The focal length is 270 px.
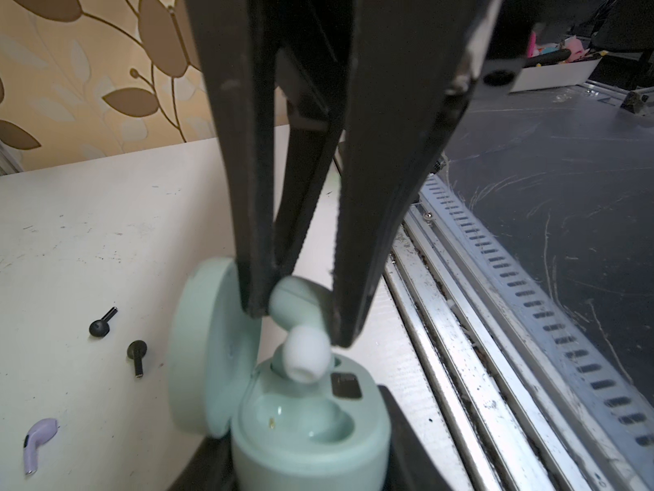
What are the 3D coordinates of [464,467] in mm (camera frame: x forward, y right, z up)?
(183, 89, -135)

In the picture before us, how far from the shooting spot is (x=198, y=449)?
7.1 cm

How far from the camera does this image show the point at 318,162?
9.2 cm

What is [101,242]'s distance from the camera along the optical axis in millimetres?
366

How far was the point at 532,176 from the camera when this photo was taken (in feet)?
1.277

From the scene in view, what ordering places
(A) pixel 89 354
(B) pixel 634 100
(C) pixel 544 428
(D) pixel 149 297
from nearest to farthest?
(C) pixel 544 428
(A) pixel 89 354
(D) pixel 149 297
(B) pixel 634 100

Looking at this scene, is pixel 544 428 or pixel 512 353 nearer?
pixel 544 428

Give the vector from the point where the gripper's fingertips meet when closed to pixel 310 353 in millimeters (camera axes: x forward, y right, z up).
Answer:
(-34, 2, 29)

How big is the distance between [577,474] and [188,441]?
0.255m

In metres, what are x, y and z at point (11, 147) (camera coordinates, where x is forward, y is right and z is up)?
(0.584, -0.722, 0.210)

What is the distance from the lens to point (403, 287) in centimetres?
28.0

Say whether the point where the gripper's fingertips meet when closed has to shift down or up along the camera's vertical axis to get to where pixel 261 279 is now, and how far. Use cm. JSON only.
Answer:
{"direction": "up", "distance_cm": 4.3}

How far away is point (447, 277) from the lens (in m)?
0.283

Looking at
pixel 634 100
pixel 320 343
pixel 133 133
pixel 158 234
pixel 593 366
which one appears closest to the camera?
pixel 320 343

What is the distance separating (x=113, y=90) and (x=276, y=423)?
753 millimetres

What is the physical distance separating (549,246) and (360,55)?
0.342 metres

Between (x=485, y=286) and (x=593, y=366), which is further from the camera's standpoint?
(x=485, y=286)

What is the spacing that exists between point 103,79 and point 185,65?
17.3 cm

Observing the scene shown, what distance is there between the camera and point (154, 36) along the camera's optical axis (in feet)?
1.713

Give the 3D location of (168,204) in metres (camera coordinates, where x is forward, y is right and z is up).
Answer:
(0.421, -0.252, 0.061)

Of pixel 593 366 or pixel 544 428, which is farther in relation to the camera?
pixel 593 366

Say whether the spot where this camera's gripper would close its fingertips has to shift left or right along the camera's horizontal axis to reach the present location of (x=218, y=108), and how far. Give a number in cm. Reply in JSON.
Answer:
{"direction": "left", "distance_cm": 1.6}

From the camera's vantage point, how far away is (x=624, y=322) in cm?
23.6

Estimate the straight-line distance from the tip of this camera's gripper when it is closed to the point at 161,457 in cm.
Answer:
17.6

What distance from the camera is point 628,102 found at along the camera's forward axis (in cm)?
50.4

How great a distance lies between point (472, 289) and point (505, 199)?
0.508 feet
